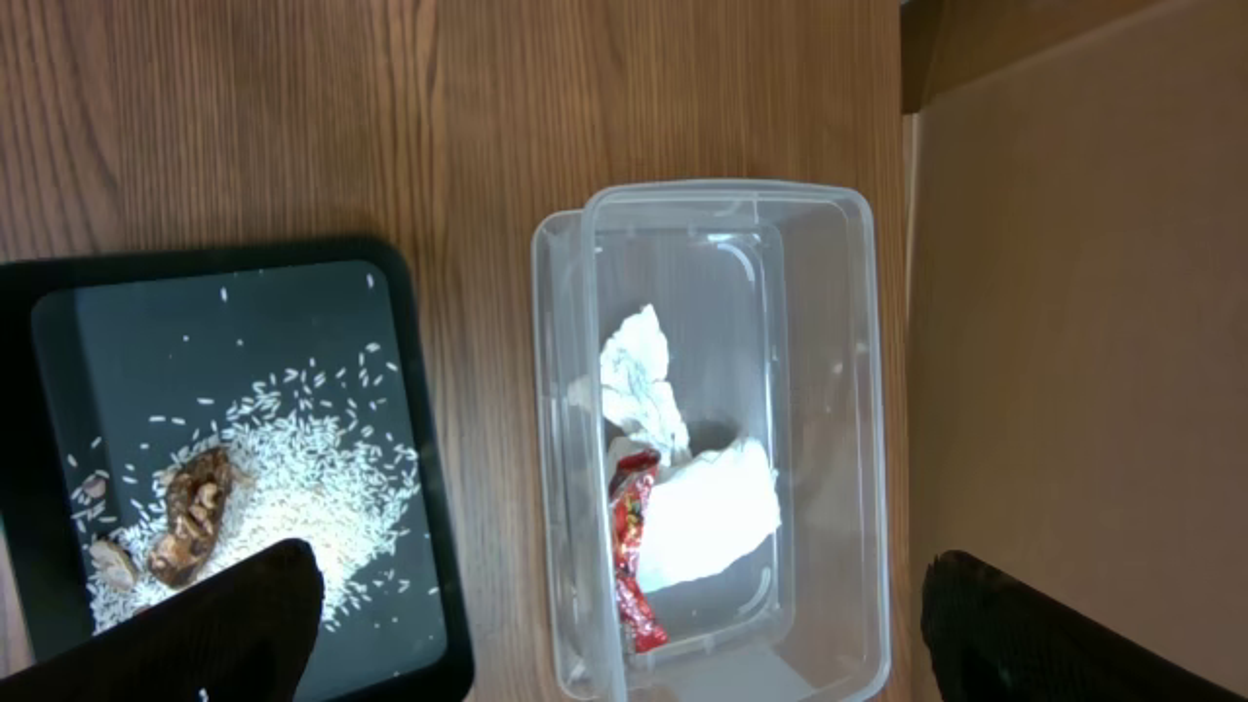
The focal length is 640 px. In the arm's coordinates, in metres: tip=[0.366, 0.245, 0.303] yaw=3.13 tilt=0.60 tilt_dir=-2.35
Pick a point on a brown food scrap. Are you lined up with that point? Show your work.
Brown food scrap: pixel (201, 480)
Going straight down, the gripper lands at: (401, 391)
Gap right in the image ≈ -0.099 m
Gap up in the image ≈ -0.041 m
Image right, in the arm's axes = (cos(yaw), sin(yaw)) = (cos(3.13), sin(3.13)) = (-1.000, 0.012)
Image up, in the arm's axes = (-sin(yaw), cos(yaw)) = (-0.012, -1.000)
Move = gap right · image right + gap up · image up = -0.099 · (-1.000, 0.012) + (-0.041) · (-0.012, -1.000) = (0.099, 0.040) m
New position = tip + move = (0.366, 0.245) + (0.099, 0.040) = (0.465, 0.285) m
Distance to move = √(0.099² + 0.040²) = 0.107 m
Lined up (within 0.02 m)? 0.107 ≥ 0.02, so no
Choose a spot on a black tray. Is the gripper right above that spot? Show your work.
Black tray: pixel (53, 426)
Going straight down, the gripper lands at: (401, 391)
Gap right in the image ≈ -0.162 m
Gap up in the image ≈ -0.012 m
Image right, in the arm's axes = (cos(yaw), sin(yaw)) = (cos(3.13), sin(3.13)) = (-1.000, 0.012)
Image up, in the arm's axes = (-sin(yaw), cos(yaw)) = (-0.012, -1.000)
Move = gap right · image right + gap up · image up = -0.162 · (-1.000, 0.012) + (-0.012) · (-0.012, -1.000) = (0.162, 0.010) m
New position = tip + move = (0.366, 0.245) + (0.162, 0.010) = (0.528, 0.255) m
Distance to move = √(0.162² + 0.010²) = 0.162 m
Lined up (within 0.02 m)? 0.162 ≥ 0.02, so no
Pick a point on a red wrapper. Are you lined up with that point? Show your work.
Red wrapper: pixel (638, 467)
Going straight down, the gripper lands at: (401, 391)
Gap right in the image ≈ 0.129 m
Gap up in the image ≈ -0.044 m
Image right, in the arm's axes = (cos(yaw), sin(yaw)) = (cos(3.13), sin(3.13)) = (-1.000, 0.012)
Image up, in the arm's axes = (-sin(yaw), cos(yaw)) = (-0.012, -1.000)
Move = gap right · image right + gap up · image up = 0.129 · (-1.000, 0.012) + (-0.044) · (-0.012, -1.000) = (-0.128, 0.046) m
New position = tip + move = (0.366, 0.245) + (-0.128, 0.046) = (0.238, 0.291) m
Distance to move = √((-0.128)² + 0.046²) = 0.136 m
Lined up (within 0.02 m)? 0.136 ≥ 0.02, so no
